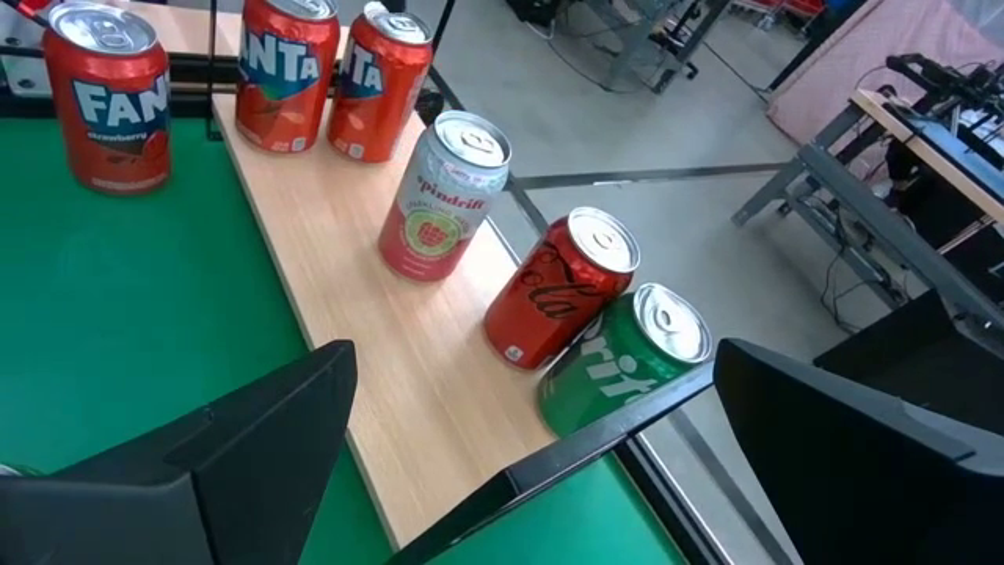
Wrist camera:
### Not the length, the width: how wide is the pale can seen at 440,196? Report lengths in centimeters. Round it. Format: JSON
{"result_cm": 6}

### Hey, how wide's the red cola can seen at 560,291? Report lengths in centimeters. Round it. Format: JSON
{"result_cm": 6}

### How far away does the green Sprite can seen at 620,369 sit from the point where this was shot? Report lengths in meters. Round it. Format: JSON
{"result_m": 0.30}

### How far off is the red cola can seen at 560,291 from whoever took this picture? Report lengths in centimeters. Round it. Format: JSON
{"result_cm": 33}

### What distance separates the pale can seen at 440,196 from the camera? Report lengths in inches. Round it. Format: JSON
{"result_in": 13}

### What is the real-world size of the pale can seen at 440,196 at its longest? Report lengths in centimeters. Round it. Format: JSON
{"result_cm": 13}

